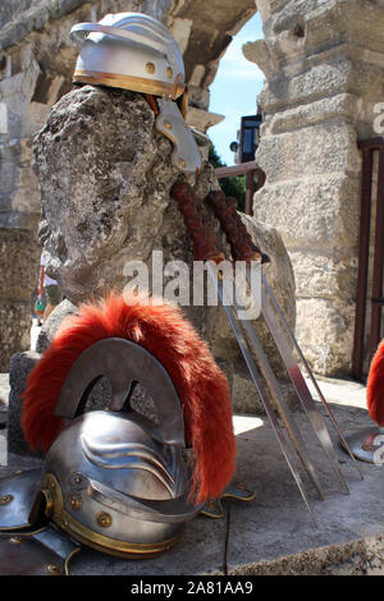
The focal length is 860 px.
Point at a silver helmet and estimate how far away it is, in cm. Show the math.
Location: (119, 459)
Edge pixels: (114, 339), (122, 554)
Apparent span = sqrt((122 - 114)^2 + (554 - 339)^2) = 215 px
Physical span: about 31.9 cm
Depth = focal length * physical span / apparent span = 860 * 31.9 / 215 = 127.6 cm
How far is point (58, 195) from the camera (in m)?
1.586
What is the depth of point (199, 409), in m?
1.281
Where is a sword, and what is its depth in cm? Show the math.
Location: (247, 349)
Edge pixels: (181, 183), (314, 521)
Apparent span = sqrt((314 - 181)^2 + (521 - 183)^2) = 363 px
Physical span: about 66.7 cm
Depth = focal length * physical span / apparent span = 860 * 66.7 / 363 = 158.0 cm
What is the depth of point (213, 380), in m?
1.307
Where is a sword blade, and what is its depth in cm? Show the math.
Location: (260, 390)
Edge pixels: (209, 262), (316, 526)
Apparent span = sqrt((316 - 209)^2 + (526 - 262)^2) = 285 px
Physical span: about 48.4 cm
Depth = focal length * physical span / apparent span = 860 * 48.4 / 285 = 146.0 cm
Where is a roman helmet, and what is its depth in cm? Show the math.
Location: (140, 72)
Edge pixels: (100, 21), (200, 168)
Apparent span = sqrt((200 - 100)^2 + (168 - 21)^2) = 178 px
Physical span: about 32.2 cm
Depth = focal length * physical span / apparent span = 860 * 32.2 / 178 = 155.6 cm
